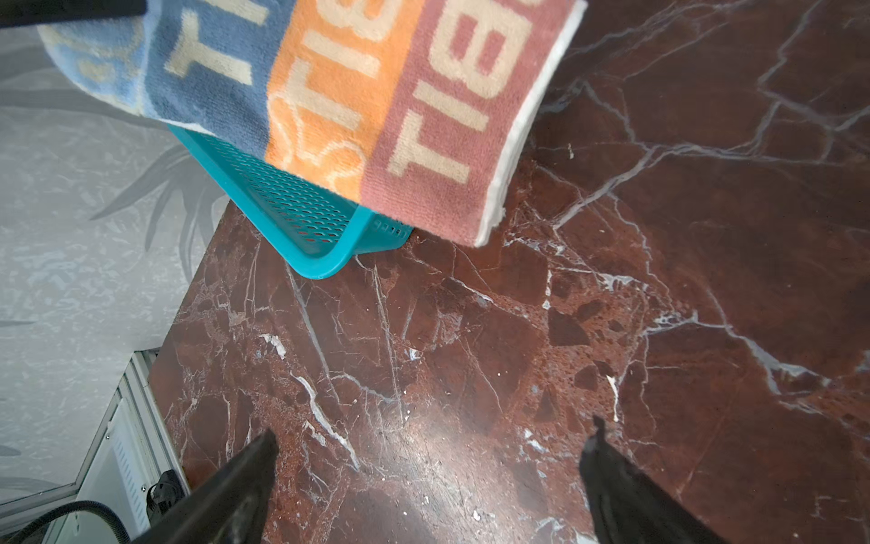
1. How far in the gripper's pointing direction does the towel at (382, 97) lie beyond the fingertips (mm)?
Still 121mm.
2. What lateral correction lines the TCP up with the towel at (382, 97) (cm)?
That's 2cm to the left.
